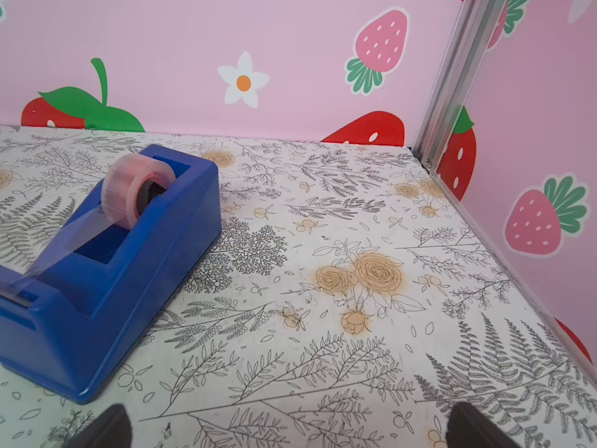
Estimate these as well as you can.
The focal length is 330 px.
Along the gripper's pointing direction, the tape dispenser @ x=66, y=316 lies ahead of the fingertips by 0.060 meters.
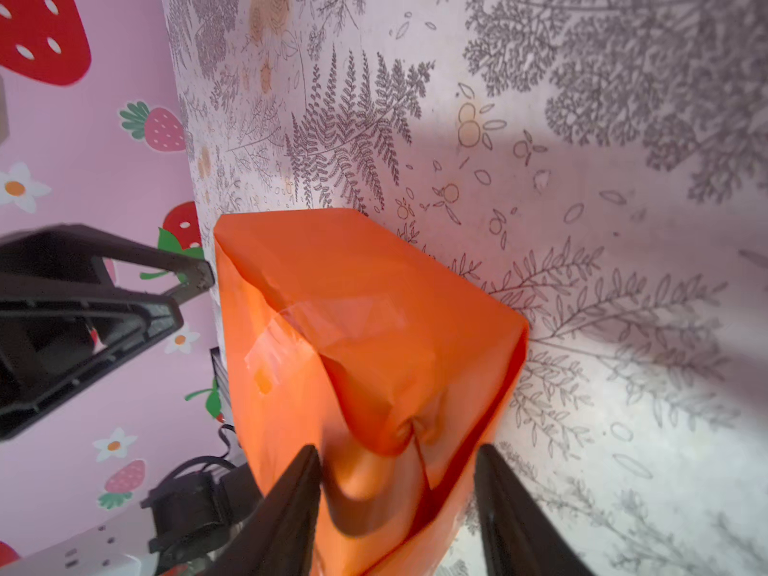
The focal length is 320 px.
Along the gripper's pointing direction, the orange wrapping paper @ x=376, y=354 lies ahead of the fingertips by 0.012 meters.
